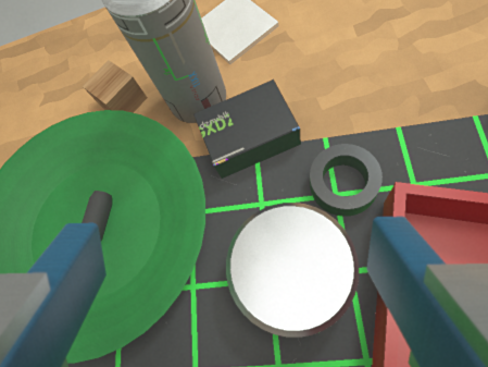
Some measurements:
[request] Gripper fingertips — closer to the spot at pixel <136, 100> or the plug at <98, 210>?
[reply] the plug at <98, 210>
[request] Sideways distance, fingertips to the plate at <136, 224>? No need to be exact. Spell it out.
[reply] left by seventy-eight millimetres
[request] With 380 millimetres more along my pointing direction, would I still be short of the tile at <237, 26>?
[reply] no
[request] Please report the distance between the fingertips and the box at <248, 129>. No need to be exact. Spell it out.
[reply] one hundred sixty-three millimetres
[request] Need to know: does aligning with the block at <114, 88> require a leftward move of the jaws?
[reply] yes
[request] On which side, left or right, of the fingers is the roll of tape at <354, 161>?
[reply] right
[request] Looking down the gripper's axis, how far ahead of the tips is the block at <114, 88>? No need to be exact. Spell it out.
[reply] two hundred nine millimetres
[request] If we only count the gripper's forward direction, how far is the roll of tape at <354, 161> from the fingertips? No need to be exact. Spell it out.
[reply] one hundred forty-six millimetres
